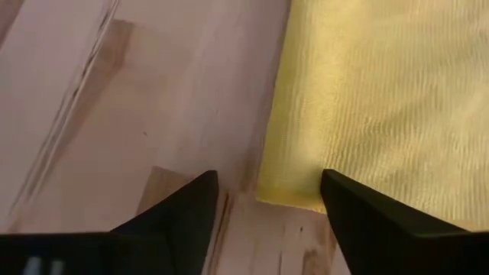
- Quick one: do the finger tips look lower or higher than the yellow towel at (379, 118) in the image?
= Lower.
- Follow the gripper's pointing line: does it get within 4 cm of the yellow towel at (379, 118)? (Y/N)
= N.
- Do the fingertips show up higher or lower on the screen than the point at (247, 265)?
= Higher.
